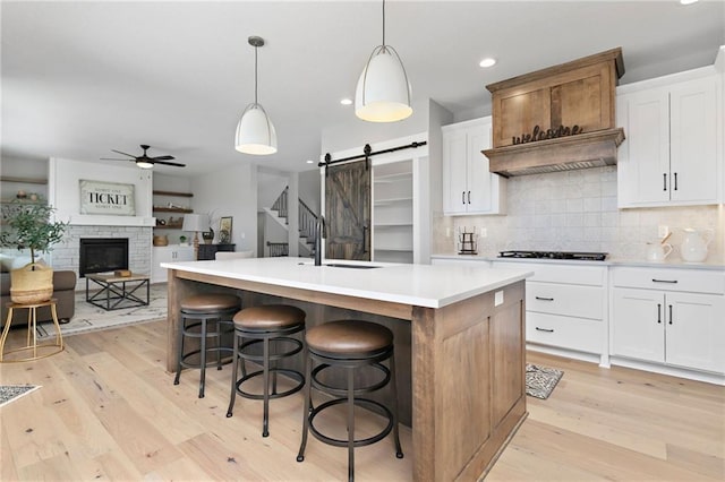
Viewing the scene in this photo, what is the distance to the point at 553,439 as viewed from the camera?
1949 millimetres

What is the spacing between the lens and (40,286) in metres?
3.20

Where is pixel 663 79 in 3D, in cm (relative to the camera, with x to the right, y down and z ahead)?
(251, -135, 299)

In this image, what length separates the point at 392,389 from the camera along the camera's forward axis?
1.77m

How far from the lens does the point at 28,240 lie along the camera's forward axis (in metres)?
3.30

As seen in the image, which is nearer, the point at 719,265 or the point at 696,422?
the point at 696,422

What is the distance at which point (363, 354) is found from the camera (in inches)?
63.9

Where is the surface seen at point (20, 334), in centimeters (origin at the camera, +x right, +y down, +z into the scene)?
(-377, 103, 395)

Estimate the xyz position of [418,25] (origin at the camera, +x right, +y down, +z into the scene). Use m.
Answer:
(0.43, -1.64, 2.72)

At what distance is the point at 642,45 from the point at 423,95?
6.49 ft

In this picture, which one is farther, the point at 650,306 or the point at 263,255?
the point at 263,255

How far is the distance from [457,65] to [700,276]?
2611 mm

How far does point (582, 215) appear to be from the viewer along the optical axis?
3.66 meters

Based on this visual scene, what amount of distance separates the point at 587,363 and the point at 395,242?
2.62 m

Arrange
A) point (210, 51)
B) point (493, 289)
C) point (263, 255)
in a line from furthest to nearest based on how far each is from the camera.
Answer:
point (263, 255)
point (210, 51)
point (493, 289)

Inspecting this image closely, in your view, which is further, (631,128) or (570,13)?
(631,128)

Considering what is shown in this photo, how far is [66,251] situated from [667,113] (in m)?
9.78

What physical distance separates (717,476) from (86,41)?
4899 millimetres

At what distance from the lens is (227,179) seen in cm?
846

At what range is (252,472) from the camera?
1.67 metres

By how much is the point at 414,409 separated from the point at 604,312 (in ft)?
7.93

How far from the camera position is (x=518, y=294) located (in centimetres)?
210

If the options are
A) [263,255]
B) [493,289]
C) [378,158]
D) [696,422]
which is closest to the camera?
[493,289]
